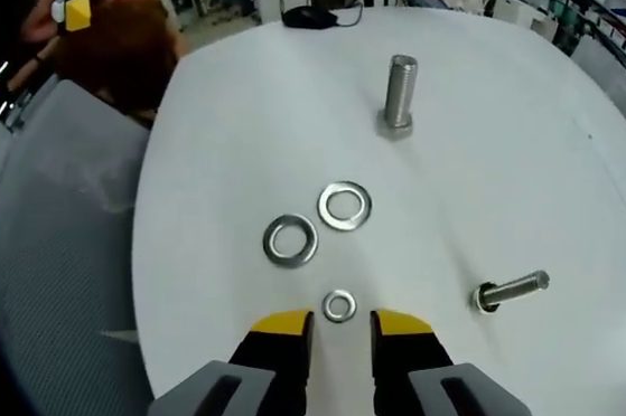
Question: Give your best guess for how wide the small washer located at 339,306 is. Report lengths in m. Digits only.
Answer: 0.020

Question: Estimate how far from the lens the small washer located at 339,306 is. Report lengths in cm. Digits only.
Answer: 12.9

